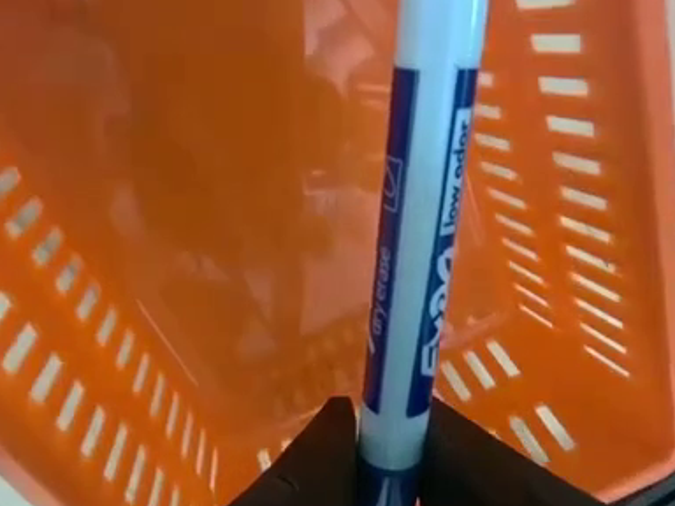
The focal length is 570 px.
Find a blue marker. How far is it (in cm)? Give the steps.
Location: (403, 264)
Endpoints: (370, 308), (444, 316)
Size in pixels = sqrt((444 - 370)^2 + (316 - 308)^2) = 74 px
True size ≈ 1.0 cm
Depth = focal length * true size / size in pixels = 570 * 1.0 / 74 = 7.7 cm
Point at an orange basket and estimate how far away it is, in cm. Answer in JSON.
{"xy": [74, 174], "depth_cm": 12.1}
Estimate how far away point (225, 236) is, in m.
0.134
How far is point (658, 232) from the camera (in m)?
0.093
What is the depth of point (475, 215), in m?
0.142
